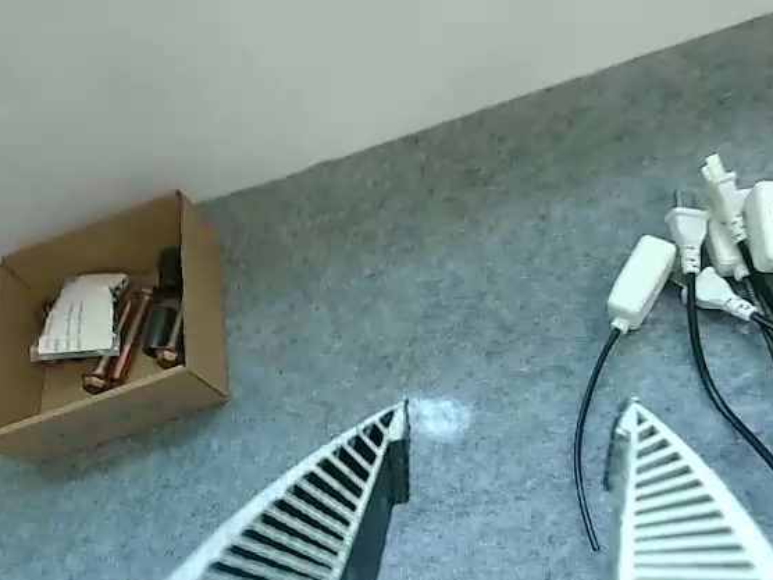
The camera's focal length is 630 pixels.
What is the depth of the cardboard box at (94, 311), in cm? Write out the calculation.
Physical size ~ 16.7 cm
Opposite edges: (68, 233), (135, 432)
Apparent size = sqrt((135 - 68)**2 + (432 - 233)**2) = 210 px
Distance from the camera = focal length * physical size / apparent size = 630 * 16.7 / 210 = 50.1 cm
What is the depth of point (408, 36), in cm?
45.3
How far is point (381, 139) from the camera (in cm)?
52.2
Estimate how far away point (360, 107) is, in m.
0.495
